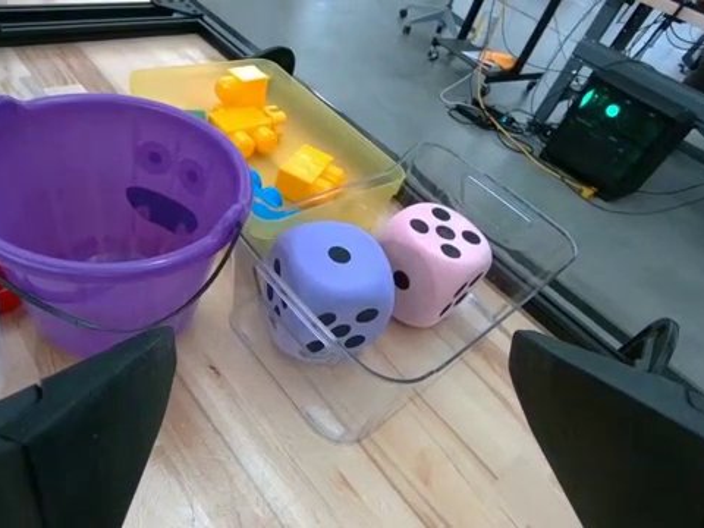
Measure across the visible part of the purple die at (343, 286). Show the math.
Real size ≈ 9.3 cm
Edge pixels: (263, 303), (391, 277)
Size in the image = √((391 − 263)² + (303 − 277)²) = 131 px
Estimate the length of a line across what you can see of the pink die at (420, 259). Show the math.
Real size ≈ 9.0 cm
Edge pixels: (383, 225), (462, 297)
Size in the image = √((462 − 383)² + (297 − 225)²) = 107 px
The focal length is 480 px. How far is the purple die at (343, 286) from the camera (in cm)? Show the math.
Distance from the camera = focal length × real size / size in the image = 480 × 9.3 / 131 = 34.1 cm
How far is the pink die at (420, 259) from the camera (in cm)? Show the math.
Distance from the camera = focal length × real size / size in the image = 480 × 9.0 / 107 = 40.4 cm
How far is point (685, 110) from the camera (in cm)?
223.7
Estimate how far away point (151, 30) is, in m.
0.708
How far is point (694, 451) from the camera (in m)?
0.063
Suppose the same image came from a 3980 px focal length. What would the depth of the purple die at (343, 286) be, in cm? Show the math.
Distance from the camera = focal length × real size / size in the image = 3980 × 9.3 / 131 = 282.5 cm
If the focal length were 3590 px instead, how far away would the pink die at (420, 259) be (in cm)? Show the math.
Distance from the camera = focal length × real size / size in the image = 3590 × 9.0 / 107 = 302.0 cm
